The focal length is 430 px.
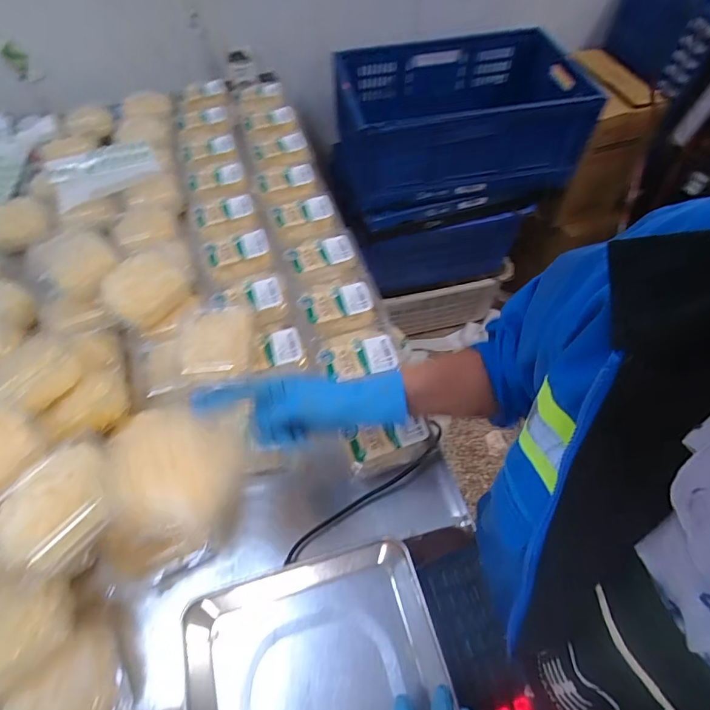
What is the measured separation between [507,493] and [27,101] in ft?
5.467

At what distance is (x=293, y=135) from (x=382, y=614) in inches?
34.66

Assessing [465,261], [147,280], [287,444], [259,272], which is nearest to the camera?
[287,444]

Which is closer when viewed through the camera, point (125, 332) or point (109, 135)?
point (125, 332)

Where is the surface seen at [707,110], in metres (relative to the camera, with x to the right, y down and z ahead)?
(0.913, -0.632, 1.124)

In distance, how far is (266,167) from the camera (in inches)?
34.35

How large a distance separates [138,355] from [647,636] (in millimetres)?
690

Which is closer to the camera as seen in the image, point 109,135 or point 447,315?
point 109,135

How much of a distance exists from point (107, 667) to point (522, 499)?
1.586 feet

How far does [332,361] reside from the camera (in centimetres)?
63.7

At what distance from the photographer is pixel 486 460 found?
4.650 ft

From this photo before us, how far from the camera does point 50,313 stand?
70.8 centimetres

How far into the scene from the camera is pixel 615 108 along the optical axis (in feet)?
3.680

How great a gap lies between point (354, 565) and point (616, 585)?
261mm

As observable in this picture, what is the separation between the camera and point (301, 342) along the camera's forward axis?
26.40 inches

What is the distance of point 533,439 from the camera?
31.2cm

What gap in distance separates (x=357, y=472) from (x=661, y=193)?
1.396 metres

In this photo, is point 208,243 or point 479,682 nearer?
point 479,682

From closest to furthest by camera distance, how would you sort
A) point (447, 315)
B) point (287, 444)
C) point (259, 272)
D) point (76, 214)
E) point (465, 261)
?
point (287, 444), point (259, 272), point (76, 214), point (465, 261), point (447, 315)

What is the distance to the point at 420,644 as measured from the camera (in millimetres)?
415

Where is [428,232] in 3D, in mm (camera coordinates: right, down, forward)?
(203, -341, 1205)

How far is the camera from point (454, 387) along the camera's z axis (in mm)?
459

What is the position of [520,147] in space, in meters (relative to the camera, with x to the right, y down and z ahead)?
(0.405, -0.506, 1.061)
